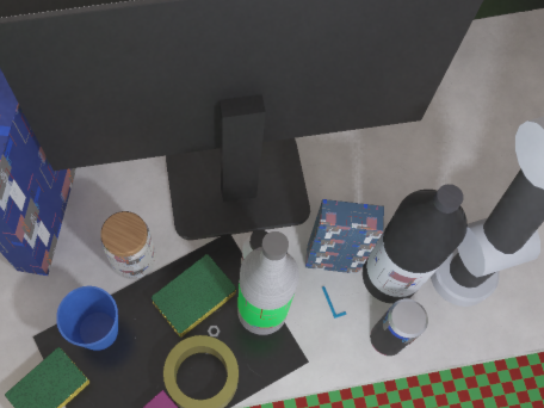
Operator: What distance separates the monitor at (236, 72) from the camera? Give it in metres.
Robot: By my estimate, the monitor at (236, 72) is 0.846 m from the camera.
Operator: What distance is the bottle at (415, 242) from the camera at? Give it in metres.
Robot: The bottle at (415, 242) lies at roughly 0.879 m from the camera.
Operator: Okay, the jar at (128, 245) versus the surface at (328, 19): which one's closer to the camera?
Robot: Of the two, the jar at (128, 245) and the surface at (328, 19), the one nearest the camera is the surface at (328, 19).
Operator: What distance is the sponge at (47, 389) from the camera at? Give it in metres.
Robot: The sponge at (47, 389) is at a depth of 0.980 m.
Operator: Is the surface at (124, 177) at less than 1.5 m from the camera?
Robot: Yes.
